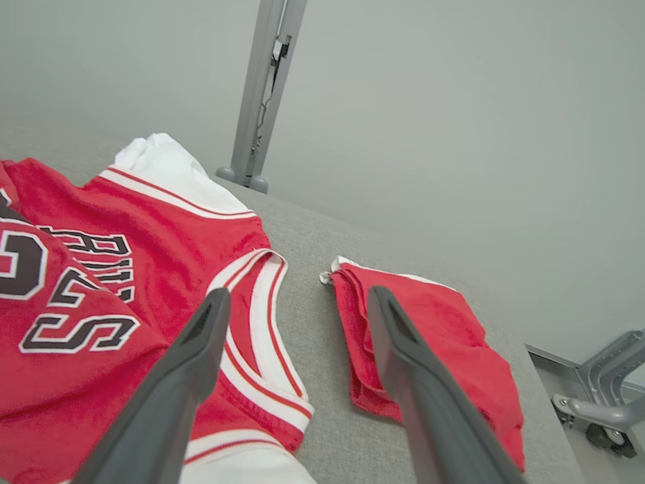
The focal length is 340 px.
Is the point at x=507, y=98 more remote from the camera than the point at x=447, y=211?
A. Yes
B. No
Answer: B.
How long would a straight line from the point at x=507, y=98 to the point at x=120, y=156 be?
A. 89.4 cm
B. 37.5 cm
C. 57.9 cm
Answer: C.
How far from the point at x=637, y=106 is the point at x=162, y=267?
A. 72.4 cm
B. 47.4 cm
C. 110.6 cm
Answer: A.
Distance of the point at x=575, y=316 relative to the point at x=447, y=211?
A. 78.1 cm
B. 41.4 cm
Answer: B.
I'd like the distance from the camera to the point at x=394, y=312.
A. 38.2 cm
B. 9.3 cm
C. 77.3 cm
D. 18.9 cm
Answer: B.
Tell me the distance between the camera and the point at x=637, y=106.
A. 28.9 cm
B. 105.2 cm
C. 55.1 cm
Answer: C.
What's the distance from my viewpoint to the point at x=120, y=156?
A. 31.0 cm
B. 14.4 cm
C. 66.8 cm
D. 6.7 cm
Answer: A.
